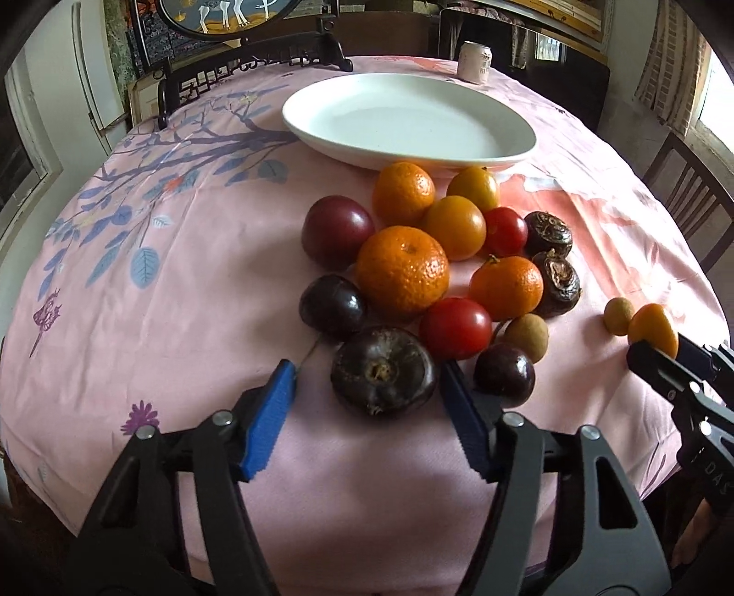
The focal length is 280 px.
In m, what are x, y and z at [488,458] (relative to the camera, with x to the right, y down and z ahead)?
(0.034, 0.047, 0.063)

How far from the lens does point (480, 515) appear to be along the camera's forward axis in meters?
0.082

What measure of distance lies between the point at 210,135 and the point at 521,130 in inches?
14.45

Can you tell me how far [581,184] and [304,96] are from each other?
316 mm

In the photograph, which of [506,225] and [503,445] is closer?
[503,445]

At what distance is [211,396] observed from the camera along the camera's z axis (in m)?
0.113

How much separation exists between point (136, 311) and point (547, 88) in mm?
2362

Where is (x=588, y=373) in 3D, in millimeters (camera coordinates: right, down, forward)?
(124, 46, 117)

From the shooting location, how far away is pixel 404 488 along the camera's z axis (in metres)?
0.092

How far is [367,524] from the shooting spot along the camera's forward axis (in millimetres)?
83

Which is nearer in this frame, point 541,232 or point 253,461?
point 253,461

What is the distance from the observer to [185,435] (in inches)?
2.69

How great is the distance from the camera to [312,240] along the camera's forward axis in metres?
0.137

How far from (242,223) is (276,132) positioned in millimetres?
146

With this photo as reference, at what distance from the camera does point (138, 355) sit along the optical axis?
0.121 m

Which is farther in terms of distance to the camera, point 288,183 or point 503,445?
point 288,183

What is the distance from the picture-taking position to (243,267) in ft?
0.519

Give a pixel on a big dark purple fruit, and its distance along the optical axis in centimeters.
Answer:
(383, 376), 10.4 centimeters
